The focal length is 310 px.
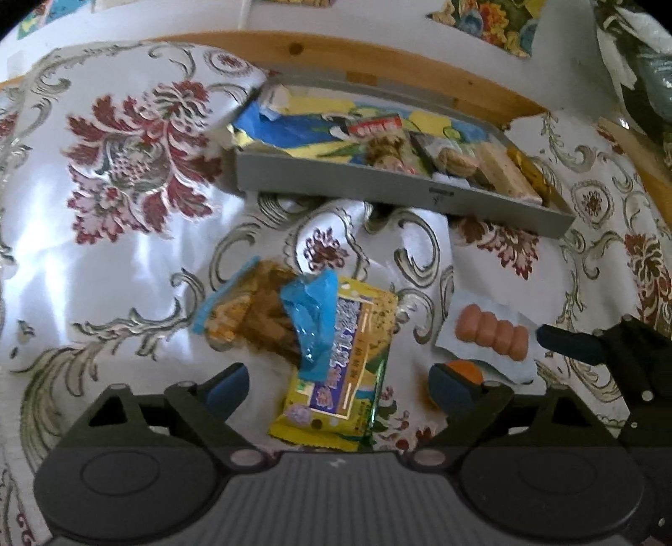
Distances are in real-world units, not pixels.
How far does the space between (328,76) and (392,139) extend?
0.203 meters

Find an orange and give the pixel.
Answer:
[464,372]

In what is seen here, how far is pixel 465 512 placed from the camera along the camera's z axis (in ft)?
0.134

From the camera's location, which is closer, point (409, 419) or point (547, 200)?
point (409, 419)

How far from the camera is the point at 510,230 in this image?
27.4 centimetres

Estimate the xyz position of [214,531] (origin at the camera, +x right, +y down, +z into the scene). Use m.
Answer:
(-0.020, 0.039, 0.036)

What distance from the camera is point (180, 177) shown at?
218 millimetres

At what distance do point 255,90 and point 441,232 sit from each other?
0.273m

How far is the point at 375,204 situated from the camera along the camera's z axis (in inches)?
10.57

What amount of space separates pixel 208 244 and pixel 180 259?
29 mm

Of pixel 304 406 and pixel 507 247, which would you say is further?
pixel 507 247

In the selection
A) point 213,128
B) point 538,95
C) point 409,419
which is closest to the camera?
point 409,419

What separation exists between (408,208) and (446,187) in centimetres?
3.9

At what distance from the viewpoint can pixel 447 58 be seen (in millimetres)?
428

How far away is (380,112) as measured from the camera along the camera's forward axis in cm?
39.3

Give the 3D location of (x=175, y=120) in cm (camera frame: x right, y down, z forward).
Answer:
(-14.8, -15.5, 22.3)

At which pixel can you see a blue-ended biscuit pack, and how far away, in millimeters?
(269,315), 177 millimeters

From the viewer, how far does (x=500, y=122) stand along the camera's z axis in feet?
1.468

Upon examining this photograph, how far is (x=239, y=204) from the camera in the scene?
0.251 meters

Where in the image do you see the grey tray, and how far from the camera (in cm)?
[378, 189], 24.6 cm

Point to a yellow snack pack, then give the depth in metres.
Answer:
(342, 370), 0.176 metres
